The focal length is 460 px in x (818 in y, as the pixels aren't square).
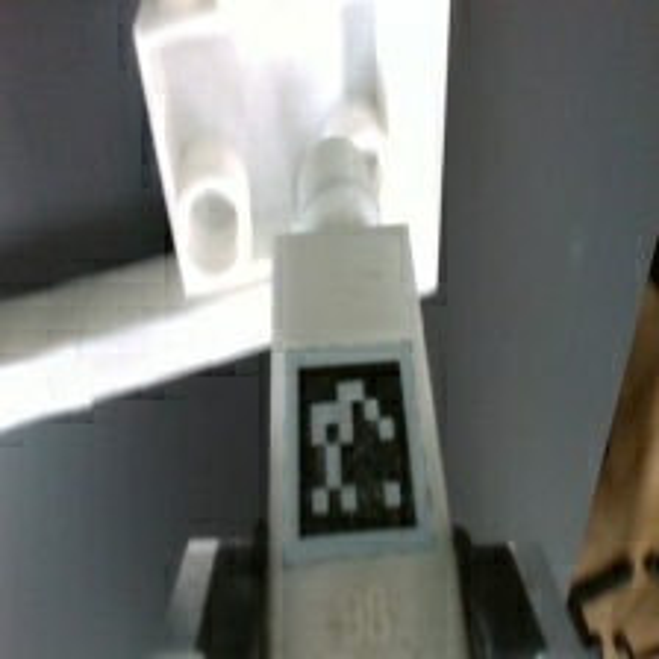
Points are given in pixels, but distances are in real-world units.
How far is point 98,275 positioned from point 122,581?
141 millimetres

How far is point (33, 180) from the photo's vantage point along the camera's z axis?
0.688 ft

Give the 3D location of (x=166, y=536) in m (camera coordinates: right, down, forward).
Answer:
(-0.111, 0.079, 0.307)

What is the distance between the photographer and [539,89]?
242mm

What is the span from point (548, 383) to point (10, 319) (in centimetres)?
32.0

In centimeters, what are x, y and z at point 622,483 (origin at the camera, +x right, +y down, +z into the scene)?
(100.4, 31.3, 162.5)

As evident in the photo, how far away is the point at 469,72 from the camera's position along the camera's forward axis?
0.759ft

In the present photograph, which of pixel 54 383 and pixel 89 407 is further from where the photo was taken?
pixel 89 407

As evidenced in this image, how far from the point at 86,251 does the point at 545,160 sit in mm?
241

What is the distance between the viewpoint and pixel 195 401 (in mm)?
272

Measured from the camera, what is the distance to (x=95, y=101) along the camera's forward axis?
20.3 centimetres

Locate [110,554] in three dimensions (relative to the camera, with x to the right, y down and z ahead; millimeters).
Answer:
(-145, 84, 303)

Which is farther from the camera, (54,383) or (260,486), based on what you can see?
(260,486)

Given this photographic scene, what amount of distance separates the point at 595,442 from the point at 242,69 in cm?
30.7

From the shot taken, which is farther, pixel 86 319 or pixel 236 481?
pixel 236 481

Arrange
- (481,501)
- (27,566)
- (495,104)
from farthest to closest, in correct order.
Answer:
(481,501) → (27,566) → (495,104)

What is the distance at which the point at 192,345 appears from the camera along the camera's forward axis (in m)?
0.219

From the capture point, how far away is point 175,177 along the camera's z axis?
0.649 ft

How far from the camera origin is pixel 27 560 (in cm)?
28.9

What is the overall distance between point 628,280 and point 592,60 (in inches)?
4.09

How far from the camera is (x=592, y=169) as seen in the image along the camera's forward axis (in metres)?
0.266

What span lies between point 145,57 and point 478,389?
0.232 meters

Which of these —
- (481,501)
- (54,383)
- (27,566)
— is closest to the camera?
(54,383)
